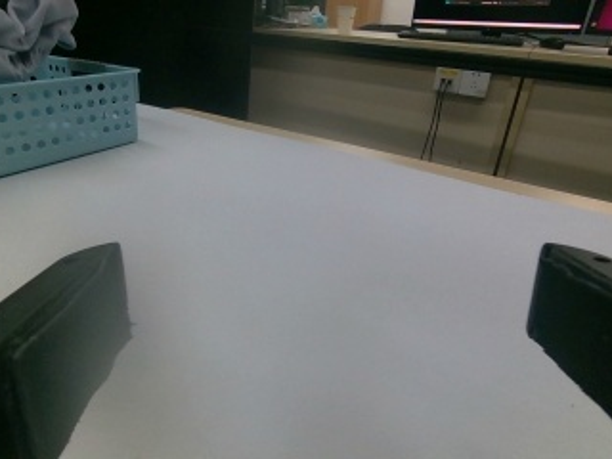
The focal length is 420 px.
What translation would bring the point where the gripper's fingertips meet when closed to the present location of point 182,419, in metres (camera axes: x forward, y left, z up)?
(0.060, 0.056, -0.074)

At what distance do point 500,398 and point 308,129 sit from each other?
1.616m

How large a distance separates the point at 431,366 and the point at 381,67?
1448 millimetres

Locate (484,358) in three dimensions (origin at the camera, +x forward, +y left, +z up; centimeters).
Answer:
(21.7, -9.2, -6.7)

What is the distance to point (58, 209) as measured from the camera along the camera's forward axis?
0.330 m

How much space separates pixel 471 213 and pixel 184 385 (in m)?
0.289

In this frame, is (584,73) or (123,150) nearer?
(123,150)

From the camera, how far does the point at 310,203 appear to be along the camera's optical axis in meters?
0.372

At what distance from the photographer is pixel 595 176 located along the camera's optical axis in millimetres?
1318

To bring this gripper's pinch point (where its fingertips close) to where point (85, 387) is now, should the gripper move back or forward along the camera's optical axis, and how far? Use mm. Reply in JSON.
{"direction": "back", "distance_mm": 43}

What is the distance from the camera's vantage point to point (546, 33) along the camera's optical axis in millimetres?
1510

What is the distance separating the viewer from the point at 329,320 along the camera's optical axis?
0.235 meters

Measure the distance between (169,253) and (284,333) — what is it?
11.0 cm

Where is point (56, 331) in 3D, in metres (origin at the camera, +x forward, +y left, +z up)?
(0.062, 0.038, -0.016)

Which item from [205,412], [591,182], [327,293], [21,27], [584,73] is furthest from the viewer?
[591,182]

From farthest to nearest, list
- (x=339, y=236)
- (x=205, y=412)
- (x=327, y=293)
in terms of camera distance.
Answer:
(x=339, y=236), (x=327, y=293), (x=205, y=412)

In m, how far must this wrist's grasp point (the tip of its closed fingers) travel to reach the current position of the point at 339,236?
0.211

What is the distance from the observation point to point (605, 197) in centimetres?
132.5

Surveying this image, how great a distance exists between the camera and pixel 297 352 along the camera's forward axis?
21.1 cm

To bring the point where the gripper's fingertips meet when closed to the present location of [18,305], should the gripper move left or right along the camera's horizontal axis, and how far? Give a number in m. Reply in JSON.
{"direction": "left", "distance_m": 0.049}

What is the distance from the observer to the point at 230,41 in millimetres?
1330

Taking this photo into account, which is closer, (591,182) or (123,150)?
(123,150)

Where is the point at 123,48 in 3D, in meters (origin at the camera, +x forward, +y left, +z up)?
(1.040, 0.467, 0.463)

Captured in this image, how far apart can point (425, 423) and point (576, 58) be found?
1317 millimetres

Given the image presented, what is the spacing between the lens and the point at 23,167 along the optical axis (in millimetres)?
391

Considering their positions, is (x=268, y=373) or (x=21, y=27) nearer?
(x=268, y=373)

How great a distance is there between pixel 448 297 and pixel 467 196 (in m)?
0.180
